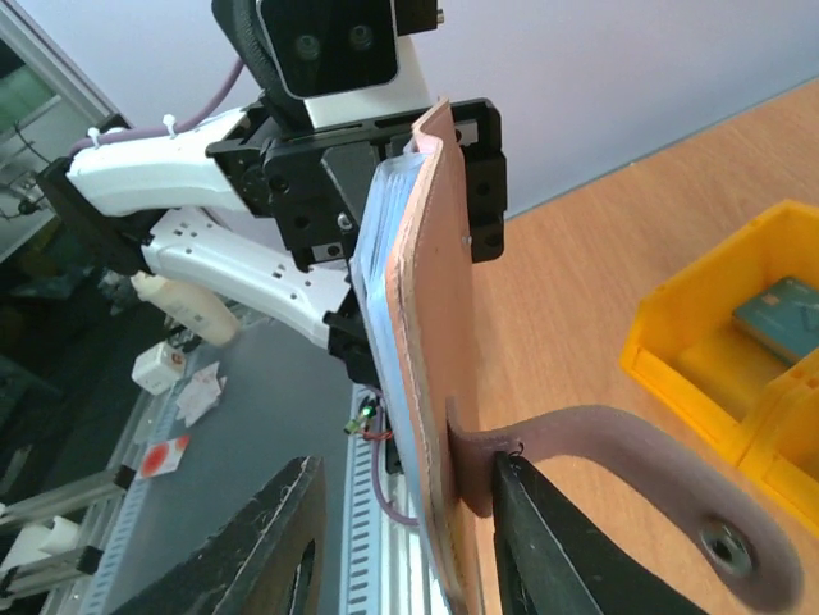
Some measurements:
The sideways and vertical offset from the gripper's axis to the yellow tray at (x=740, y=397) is 0.256 metres right and 0.161 metres down.
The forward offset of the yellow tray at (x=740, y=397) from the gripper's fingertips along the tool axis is 0.247 metres.
